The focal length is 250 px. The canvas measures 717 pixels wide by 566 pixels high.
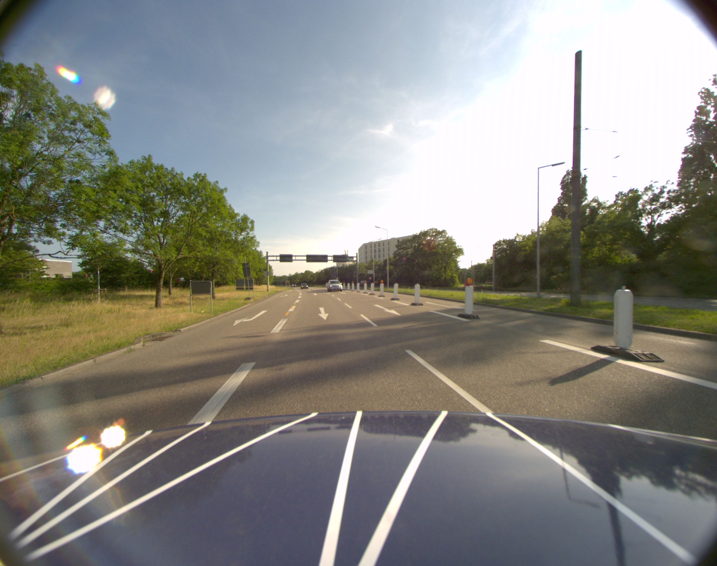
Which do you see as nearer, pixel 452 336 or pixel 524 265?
pixel 452 336

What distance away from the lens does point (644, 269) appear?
23.4 metres

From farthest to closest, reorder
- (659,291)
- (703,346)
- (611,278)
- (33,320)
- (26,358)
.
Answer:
(611,278)
(659,291)
(33,320)
(26,358)
(703,346)

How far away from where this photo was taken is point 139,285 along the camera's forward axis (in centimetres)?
4033

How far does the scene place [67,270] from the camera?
3021 inches

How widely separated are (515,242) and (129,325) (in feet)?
182

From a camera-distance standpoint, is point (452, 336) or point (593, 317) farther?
point (593, 317)

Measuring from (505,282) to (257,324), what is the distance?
4854 cm

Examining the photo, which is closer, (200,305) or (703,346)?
(703,346)

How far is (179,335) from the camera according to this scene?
858 centimetres

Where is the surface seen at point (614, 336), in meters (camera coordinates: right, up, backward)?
(4.58, -0.91, -4.53)

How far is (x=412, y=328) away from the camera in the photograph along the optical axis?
27.4ft

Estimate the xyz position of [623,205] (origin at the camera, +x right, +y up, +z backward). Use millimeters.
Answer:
(26660, 8137, -25445)

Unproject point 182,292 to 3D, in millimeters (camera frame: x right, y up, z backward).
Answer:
(-22557, -849, -32090)

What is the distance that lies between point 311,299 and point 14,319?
1617 centimetres

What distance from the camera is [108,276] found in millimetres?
33999

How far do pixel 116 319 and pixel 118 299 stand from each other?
13.0m

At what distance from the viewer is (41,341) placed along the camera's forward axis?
7.77m

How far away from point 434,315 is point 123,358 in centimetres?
1018

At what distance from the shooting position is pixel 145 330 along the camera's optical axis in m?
9.00

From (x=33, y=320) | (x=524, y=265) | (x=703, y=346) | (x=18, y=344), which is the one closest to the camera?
(x=703, y=346)

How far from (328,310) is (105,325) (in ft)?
31.4

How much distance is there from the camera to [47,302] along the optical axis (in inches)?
732
